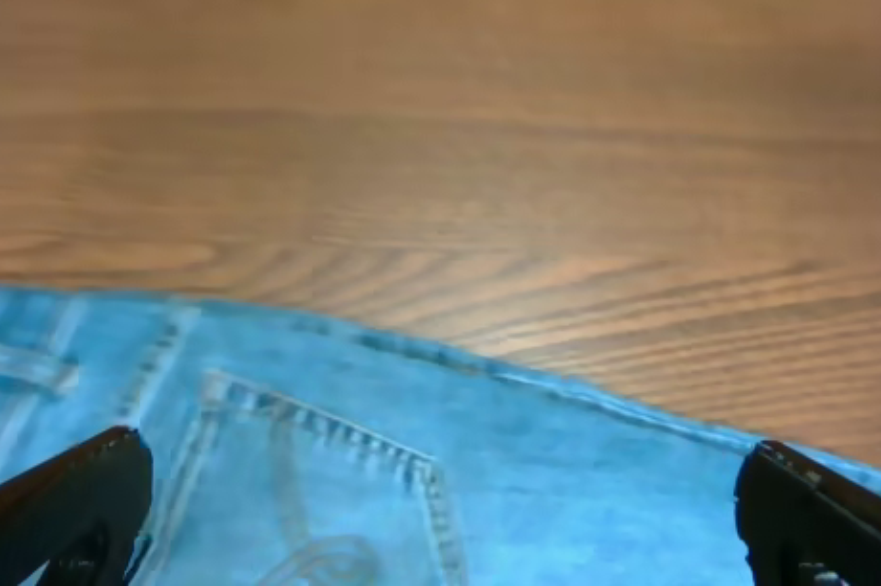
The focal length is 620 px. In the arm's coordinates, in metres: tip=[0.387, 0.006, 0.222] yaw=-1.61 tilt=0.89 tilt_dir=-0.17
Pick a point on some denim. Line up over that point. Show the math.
Denim: at (376, 458)
Where the gripper would land: (366, 500)
Error right in the image ≈ 0.003 m
Error up in the image ≈ 0.019 m
Image right, in the arm's axes = (cos(yaw), sin(yaw)) = (cos(-1.61), sin(-1.61)) = (-0.039, -0.999)
Image up, in the arm's axes = (-sin(yaw), cos(yaw)) = (0.999, -0.039)
Move = error right · image right + error up · image up = 0.003 · (-0.039, -0.999) + 0.019 · (0.999, -0.039) = (0.019, -0.004) m
Goal = tip + move = (0.387, 0.006) + (0.019, -0.004) = (0.406, 0.002) m
Distance to move = √(0.019² + (-0.004)²) = 0.019 m
Lined up to begin with (within 0.02 m)? 0.019 < 0.02, so yes
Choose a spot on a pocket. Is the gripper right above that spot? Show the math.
Pocket: at (303, 502)
Where the gripper would land: (366, 500)
Error right in the image ≈ -0.028 m
Error up in the image ≈ -0.001 m
Image right, in the arm's axes = (cos(yaw), sin(yaw)) = (cos(-1.61), sin(-1.61)) = (-0.039, -0.999)
Image up, in the arm's axes = (-sin(yaw), cos(yaw)) = (0.999, -0.039)
Move = error right · image right + error up · image up = -0.028 · (-0.039, -0.999) + (-0.001) · (0.999, -0.039) = (0.000, 0.028) m
Goal = tip + move = (0.387, 0.006) + (0.000, 0.028) = (0.387, 0.034) m
Distance to move = √(0.000² + 0.028²) = 0.028 m
Lined up (within 0.02 m)? 0.028 ≥ 0.02, so no
